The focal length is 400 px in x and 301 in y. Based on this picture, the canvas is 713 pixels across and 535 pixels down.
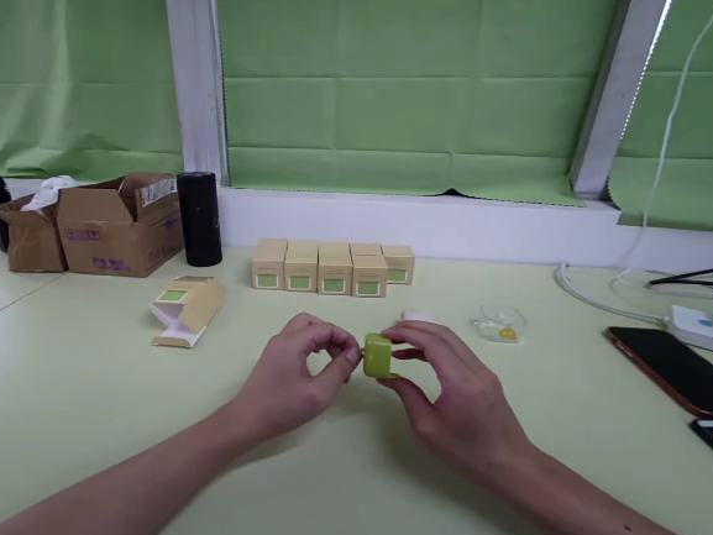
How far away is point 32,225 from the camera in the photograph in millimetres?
605

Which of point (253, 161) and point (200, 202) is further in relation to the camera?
point (253, 161)

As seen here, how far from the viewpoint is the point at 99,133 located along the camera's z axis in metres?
0.745

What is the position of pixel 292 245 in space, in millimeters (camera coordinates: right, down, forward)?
(-111, -51, 684)

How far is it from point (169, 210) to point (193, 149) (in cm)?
18.0

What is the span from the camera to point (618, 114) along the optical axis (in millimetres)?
703

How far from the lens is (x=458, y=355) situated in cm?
35.3

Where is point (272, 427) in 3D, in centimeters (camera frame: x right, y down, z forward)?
(-6.6, 15.4, 33.7)

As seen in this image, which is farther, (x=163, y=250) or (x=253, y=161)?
(x=253, y=161)

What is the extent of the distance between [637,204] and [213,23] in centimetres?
87.4

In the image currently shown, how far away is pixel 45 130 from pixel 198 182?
0.503m

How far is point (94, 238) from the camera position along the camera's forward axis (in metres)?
0.606

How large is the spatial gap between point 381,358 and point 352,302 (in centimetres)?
24.9

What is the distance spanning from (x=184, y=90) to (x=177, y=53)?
0.293 feet

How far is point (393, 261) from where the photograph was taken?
66.4cm

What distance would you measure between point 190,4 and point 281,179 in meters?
0.462

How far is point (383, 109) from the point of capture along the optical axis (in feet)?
2.391

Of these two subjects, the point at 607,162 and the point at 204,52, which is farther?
the point at 607,162

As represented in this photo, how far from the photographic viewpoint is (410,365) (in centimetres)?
41.2

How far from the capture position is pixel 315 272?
62.9 cm

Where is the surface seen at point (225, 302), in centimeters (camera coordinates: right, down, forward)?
(-19.7, 6.8, 60.2)
